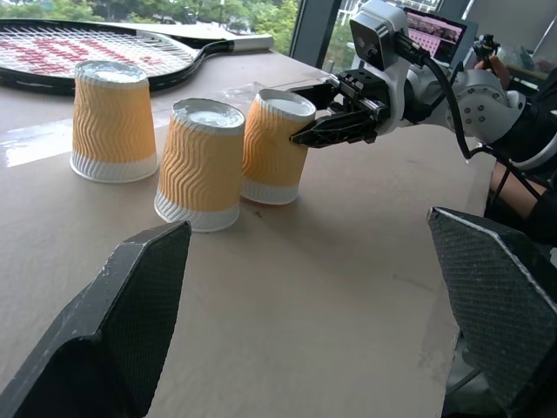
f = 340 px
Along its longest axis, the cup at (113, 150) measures 4 inches.
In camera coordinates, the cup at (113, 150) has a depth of 11 inches.
